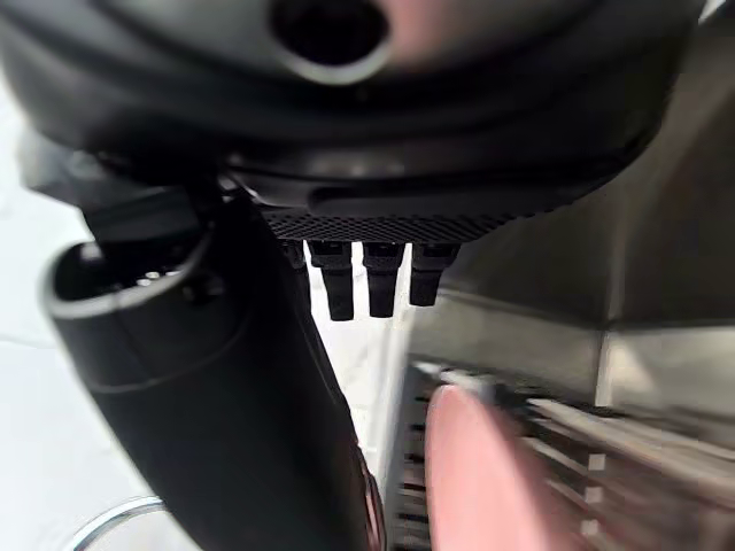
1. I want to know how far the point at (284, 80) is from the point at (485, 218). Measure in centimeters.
4.8 cm
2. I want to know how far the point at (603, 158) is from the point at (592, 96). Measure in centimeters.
1.2 cm
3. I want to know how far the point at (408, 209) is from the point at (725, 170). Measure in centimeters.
17.2 cm
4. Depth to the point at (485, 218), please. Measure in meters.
0.073 m
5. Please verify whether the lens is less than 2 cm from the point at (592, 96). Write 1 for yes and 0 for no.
0
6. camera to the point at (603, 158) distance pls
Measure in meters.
0.054 m
